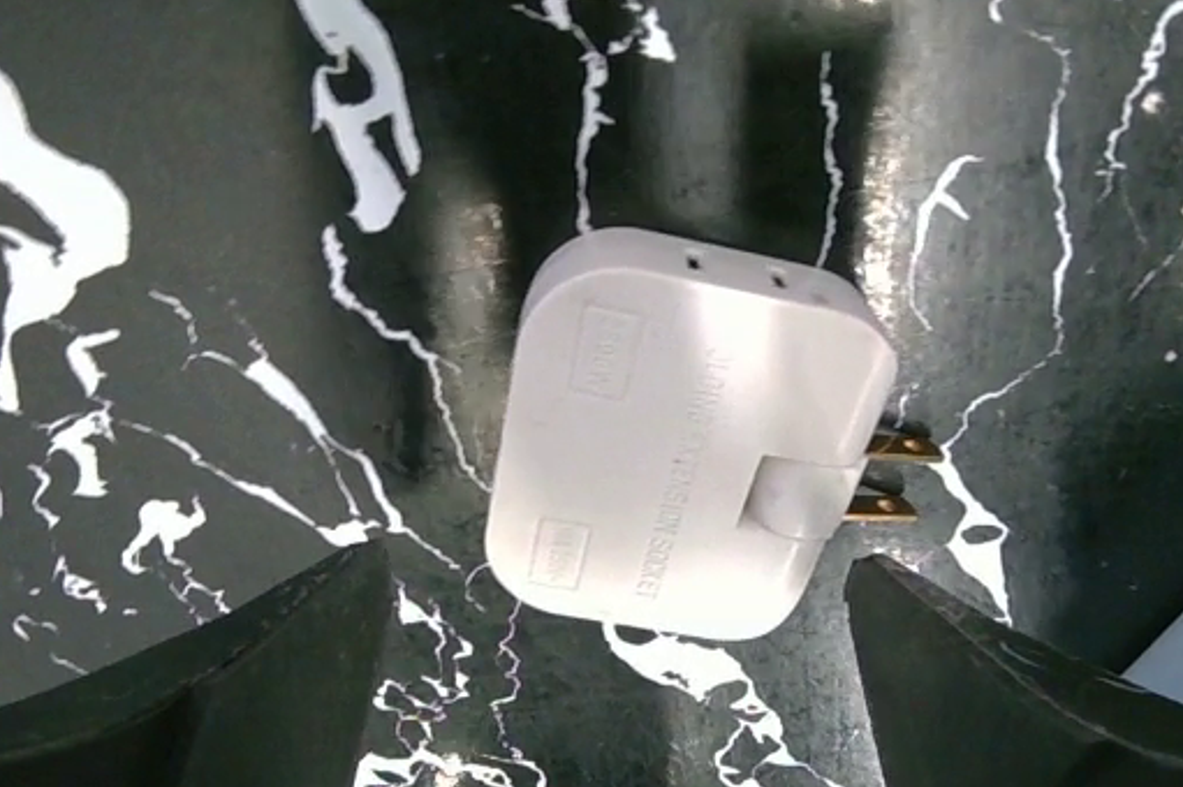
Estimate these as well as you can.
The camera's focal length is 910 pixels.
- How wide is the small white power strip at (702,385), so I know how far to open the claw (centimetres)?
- I'd say 5.5 cm.
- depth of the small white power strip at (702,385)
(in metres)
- Somewhere near 0.130 m.
